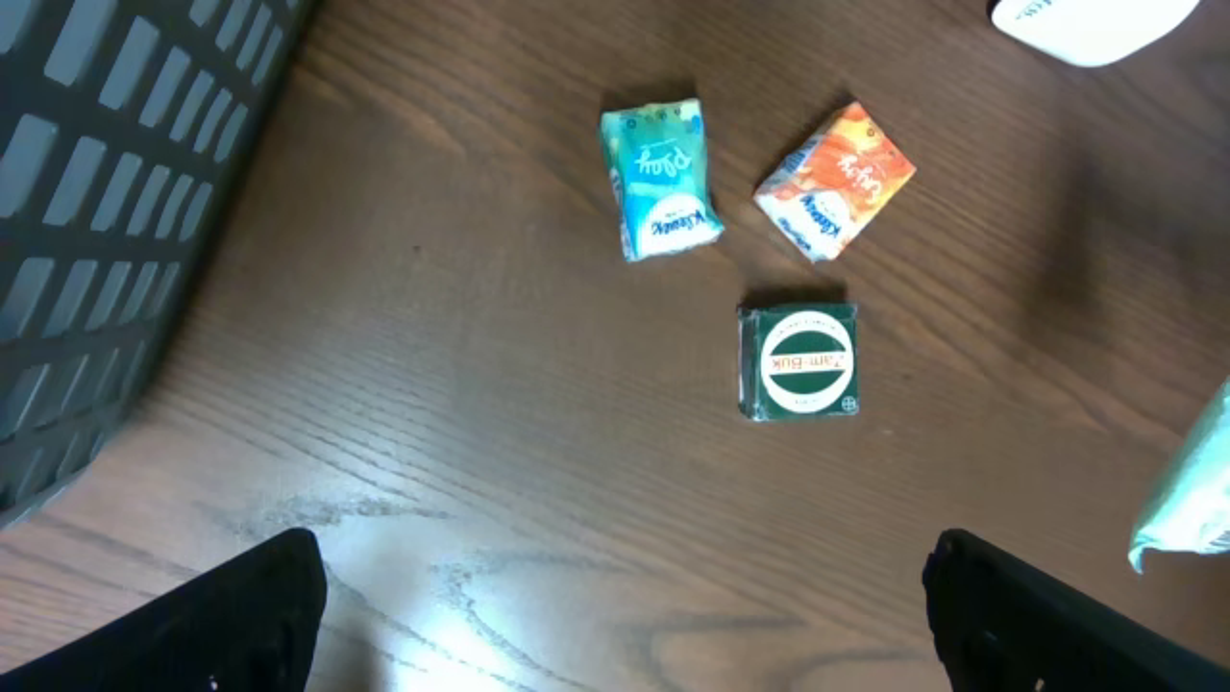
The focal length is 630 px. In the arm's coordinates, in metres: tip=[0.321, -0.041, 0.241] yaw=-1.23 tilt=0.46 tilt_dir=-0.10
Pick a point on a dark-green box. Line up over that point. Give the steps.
Dark-green box: pixel (796, 337)
Going straight down, the gripper lands at: (522, 389)
Error right in the image: about 0.146 m
Error up in the image: about 0.031 m
Image right, in the arm's axes = (cos(yaw), sin(yaw)) = (cos(-1.23), sin(-1.23)) = (0.334, -0.942)
Image up, in the arm's axes = (-sin(yaw), cos(yaw)) = (0.942, 0.334)
Move = error right * image right + error up * image up = 0.146 * (0.334, -0.942) + 0.031 * (0.942, 0.334) = (0.078, -0.127) m
Goal = tip + move = (0.321, -0.041) + (0.078, -0.127) = (0.399, -0.168) m
Distance to move = sqrt(0.078^2 + (-0.127)^2) = 0.149 m
Lined up before the move (within 0.02 m)? 0.149 >= 0.02, so no
